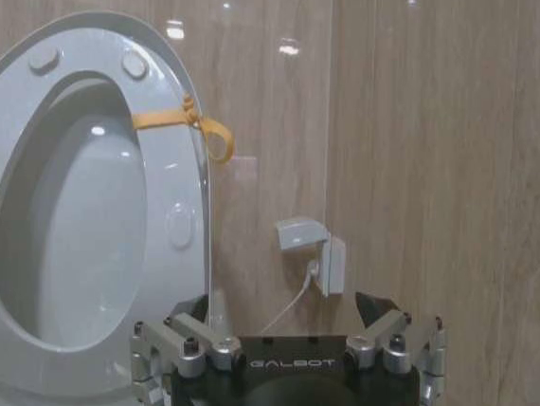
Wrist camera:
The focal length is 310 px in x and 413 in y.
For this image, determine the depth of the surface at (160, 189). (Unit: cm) 42.8 cm
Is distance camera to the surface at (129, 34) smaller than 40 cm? no
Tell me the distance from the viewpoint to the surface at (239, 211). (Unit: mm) 796 mm
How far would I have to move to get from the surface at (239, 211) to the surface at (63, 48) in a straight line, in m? 0.447 m
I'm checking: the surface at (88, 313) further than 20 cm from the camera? yes
